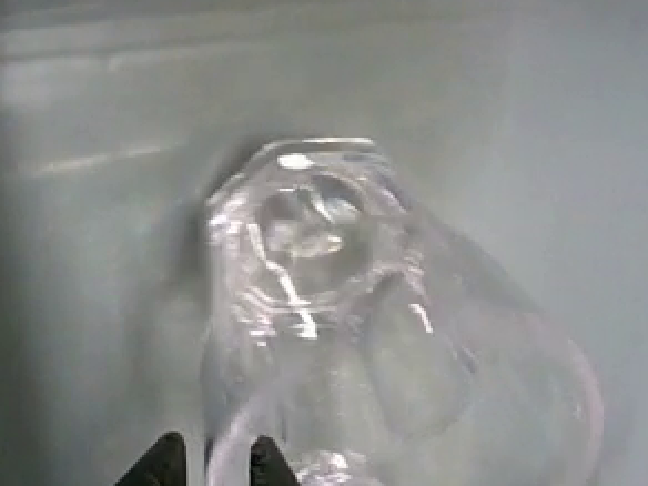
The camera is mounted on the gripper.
Operator: what is distance of pixel (214, 14) to the camera
Give it in centimeters.
Robot: 17.9
Operator: Can you tell if pixel (509, 143) is more than 10 centimeters away from the camera? Yes or no?
Robot: Yes.
Operator: Give the depth of pixel (174, 460) relative to the camera. Give it in centimeters.
Robot: 12.6
Operator: Tell me if pixel (329, 49) is nearer to the camera than 42 centimeters. Yes or no?
Robot: Yes.
Operator: Next: depth of pixel (640, 231) minus depth of pixel (158, 1). Give it in centimeters.
Robot: 9.2
Operator: please estimate depth for pixel (156, 163)
Give it in centimeters.
Robot: 18.1
